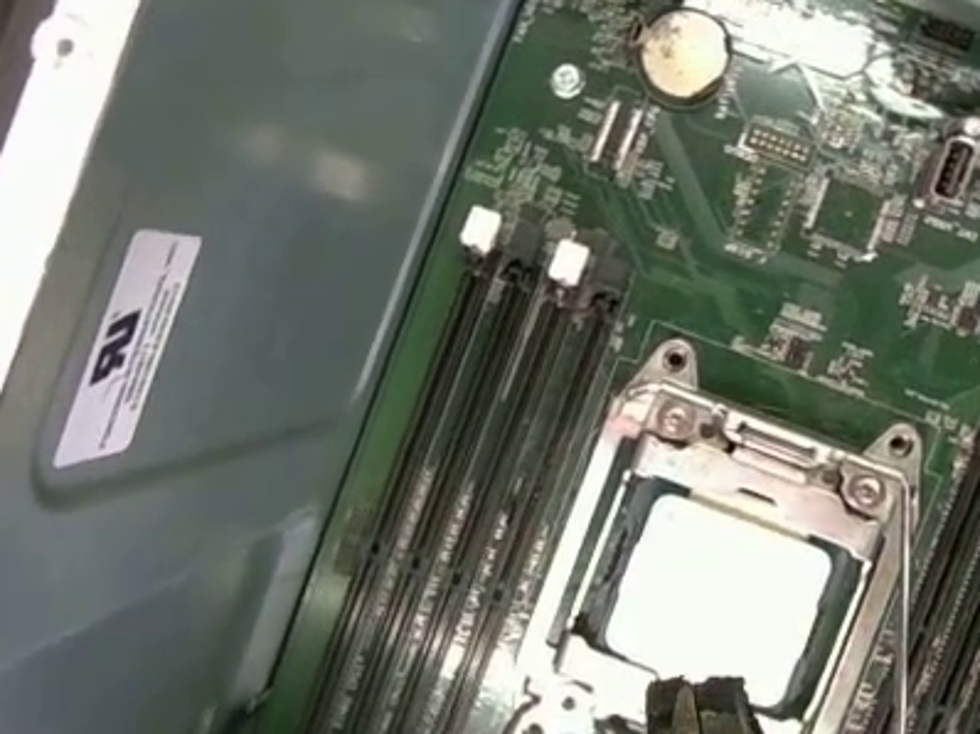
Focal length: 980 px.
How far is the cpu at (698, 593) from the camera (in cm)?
21.9
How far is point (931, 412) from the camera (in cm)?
22.6
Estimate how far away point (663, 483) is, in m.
0.222
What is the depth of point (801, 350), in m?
0.227
